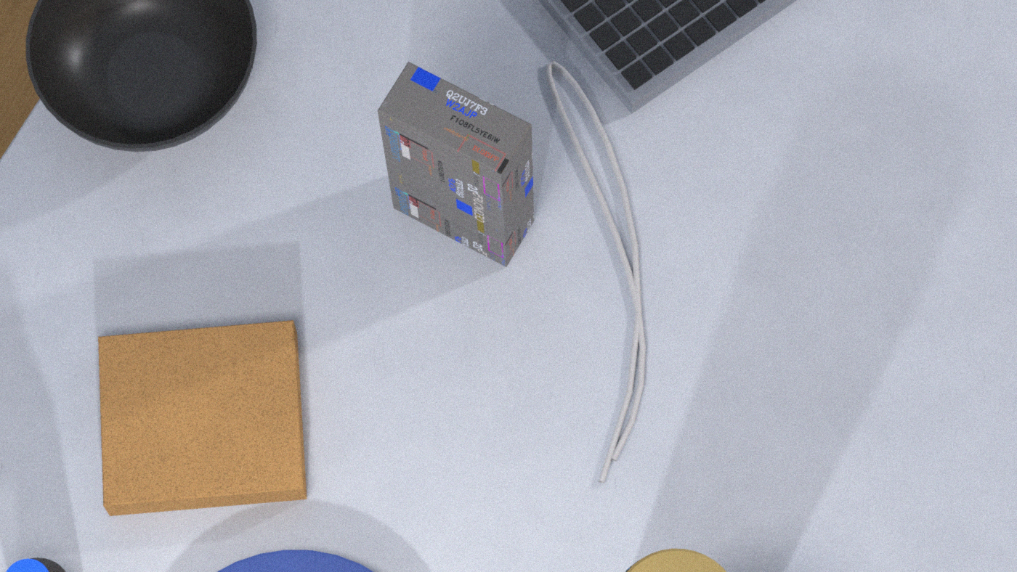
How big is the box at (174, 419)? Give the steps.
Actual span ≈ 13.6 cm
Endpoints: (101, 426), (300, 409)
Span in the image = sqrt((300 - 101)^2 + (426 - 409)^2) = 200 px
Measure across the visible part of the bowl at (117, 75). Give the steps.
Actual span ≈ 15.4 cm
Endpoints: (29, 75), (249, 75)
Span in the image = 249 - 29 = 220 px
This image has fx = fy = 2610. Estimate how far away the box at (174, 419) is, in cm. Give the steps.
Depth = focal length * actual span / span in the image = 2610 * 13.6 / 200 = 177.5 cm
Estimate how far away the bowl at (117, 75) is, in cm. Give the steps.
Depth = focal length * actual span / span in the image = 2610 * 15.4 / 220 = 182.7 cm
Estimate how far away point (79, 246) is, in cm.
184.8
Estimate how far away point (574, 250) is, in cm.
184.0
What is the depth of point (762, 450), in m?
1.79
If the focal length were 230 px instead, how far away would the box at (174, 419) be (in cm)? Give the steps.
Depth = focal length * actual span / span in the image = 230 * 13.6 / 200 = 15.6 cm
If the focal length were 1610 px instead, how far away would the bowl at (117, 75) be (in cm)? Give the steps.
Depth = focal length * actual span / span in the image = 1610 * 15.4 / 220 = 112.7 cm
